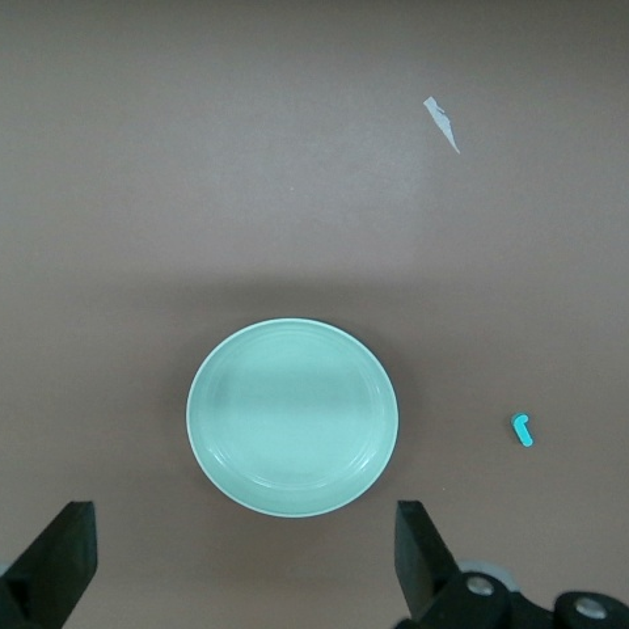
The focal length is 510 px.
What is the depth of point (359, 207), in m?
0.46
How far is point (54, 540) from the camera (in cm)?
12.5
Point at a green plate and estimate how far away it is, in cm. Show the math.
Position in the image: (294, 405)
Endpoints: (188, 418), (397, 418)
Size in pixels = 397 − 188 = 209 px
True size ≈ 19.7 cm
Depth = focal length × true size / size in pixels = 510 × 19.7 / 209 = 48.1 cm
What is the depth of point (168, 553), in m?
0.54
